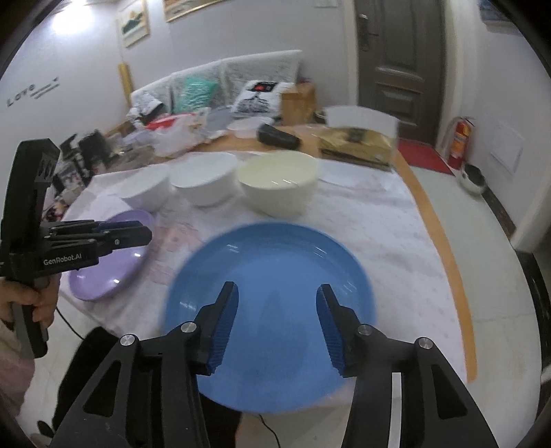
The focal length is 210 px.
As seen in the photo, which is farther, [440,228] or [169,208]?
[169,208]

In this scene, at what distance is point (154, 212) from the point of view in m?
0.356

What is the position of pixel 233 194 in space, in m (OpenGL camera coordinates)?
(-0.074, 0.072, -0.367)

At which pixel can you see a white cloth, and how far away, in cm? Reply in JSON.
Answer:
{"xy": [396, 248], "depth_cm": 24.8}

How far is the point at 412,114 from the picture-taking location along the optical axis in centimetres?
146.8

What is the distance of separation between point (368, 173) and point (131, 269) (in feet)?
1.372

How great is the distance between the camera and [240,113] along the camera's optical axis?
4.309ft

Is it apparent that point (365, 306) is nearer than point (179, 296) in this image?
Yes

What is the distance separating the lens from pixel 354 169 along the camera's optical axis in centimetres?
36.6

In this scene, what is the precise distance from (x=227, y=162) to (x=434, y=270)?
37.2 centimetres

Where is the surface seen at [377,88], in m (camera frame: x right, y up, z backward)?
(0.918, 1.316, -1.406)

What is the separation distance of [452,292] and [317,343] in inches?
7.35

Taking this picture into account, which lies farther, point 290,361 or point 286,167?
point 286,167

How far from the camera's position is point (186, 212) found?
0.347 m

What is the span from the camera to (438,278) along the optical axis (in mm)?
205

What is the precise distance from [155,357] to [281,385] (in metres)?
0.126

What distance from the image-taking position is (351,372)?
0.208 feet

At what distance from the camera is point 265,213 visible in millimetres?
306
